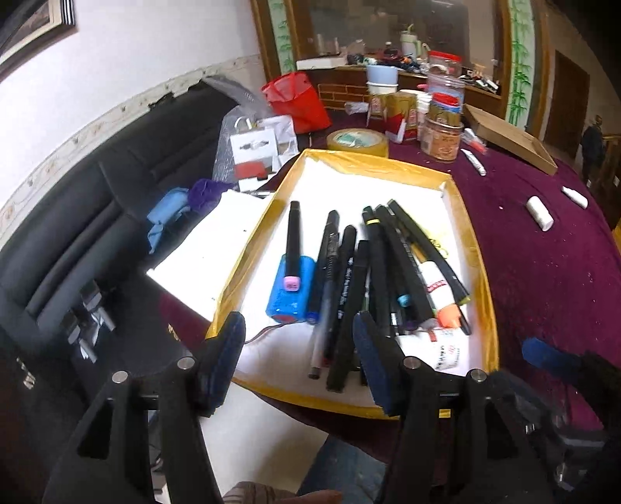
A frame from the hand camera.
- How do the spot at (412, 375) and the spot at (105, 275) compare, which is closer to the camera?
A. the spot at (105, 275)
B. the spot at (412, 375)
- B
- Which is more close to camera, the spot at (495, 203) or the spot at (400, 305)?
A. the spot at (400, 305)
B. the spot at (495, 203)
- A
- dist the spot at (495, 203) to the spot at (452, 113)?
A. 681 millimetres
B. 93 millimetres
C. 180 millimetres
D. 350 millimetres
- C
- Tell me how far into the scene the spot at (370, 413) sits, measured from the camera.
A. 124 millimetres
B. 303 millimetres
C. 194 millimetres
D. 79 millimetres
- A
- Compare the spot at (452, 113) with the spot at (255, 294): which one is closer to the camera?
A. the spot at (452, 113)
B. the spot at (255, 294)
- B
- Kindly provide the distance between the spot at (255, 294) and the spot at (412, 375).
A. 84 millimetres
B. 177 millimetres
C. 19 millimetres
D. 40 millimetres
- B
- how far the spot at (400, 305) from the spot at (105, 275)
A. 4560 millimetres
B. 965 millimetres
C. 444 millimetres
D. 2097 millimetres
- B
